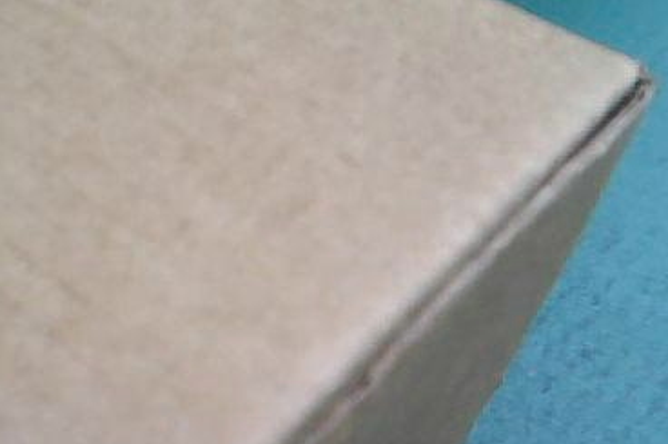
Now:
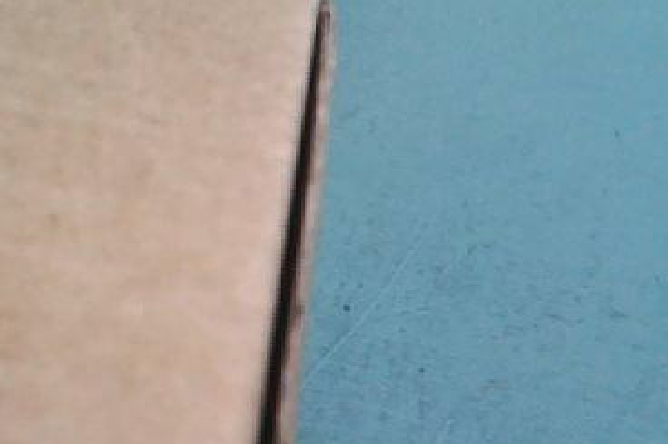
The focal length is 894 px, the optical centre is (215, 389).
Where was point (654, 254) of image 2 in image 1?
out of view
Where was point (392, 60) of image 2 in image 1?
out of view
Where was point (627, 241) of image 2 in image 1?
out of view
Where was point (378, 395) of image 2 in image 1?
out of view
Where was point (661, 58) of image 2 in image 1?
out of view
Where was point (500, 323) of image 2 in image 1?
out of view
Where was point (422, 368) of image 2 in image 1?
out of view
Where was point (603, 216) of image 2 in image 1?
out of view
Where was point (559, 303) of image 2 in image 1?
out of view
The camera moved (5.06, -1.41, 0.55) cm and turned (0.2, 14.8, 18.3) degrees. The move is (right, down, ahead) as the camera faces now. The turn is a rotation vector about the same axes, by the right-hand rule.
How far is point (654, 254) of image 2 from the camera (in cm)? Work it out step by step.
In image 1: out of view, so can't triangulate
Estimated depth ≈ 29.9 cm
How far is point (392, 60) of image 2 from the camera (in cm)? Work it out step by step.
In image 1: out of view, so can't triangulate
Estimated depth ≈ 32.4 cm
